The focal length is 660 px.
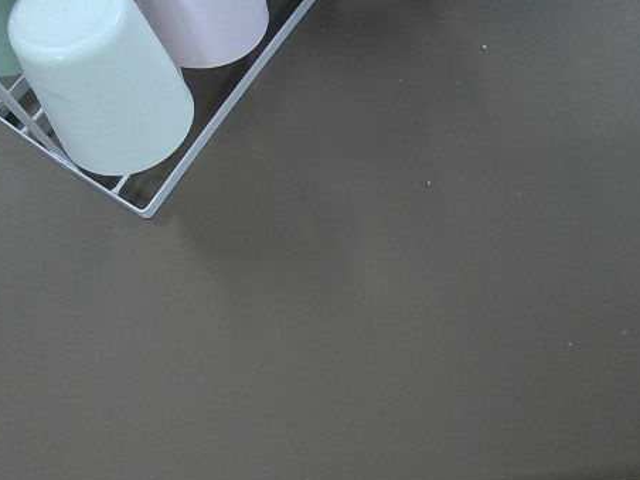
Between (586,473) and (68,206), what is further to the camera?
(68,206)

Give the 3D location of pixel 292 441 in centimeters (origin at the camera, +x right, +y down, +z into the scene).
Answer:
(-1.7, 12.1, 39.7)

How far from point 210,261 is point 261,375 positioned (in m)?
0.08

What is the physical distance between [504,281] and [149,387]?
23.4 cm

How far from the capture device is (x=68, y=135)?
1.080ft

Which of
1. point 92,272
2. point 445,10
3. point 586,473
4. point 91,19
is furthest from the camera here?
point 445,10

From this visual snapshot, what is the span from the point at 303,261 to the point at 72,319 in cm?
15.2

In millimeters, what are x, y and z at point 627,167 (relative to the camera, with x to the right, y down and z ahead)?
(205, -48, 446)

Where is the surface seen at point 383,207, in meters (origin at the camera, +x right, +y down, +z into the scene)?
(0.042, -0.022, 0.438)

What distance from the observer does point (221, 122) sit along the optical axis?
1.485ft

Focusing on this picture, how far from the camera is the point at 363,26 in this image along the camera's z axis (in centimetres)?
47.5

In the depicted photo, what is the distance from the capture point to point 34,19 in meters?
0.29

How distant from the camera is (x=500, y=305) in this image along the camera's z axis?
1.379ft

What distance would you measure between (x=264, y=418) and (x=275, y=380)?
2.4 cm

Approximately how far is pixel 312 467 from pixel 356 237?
0.15 metres

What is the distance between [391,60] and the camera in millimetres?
467

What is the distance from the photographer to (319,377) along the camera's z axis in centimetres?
40.7

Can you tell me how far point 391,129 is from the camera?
45.3cm

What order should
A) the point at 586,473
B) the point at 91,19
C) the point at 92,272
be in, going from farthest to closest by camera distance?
1. the point at 92,272
2. the point at 586,473
3. the point at 91,19

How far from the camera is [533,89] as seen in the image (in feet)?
1.51

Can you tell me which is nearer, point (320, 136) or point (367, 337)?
point (367, 337)

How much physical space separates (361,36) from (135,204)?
199 mm
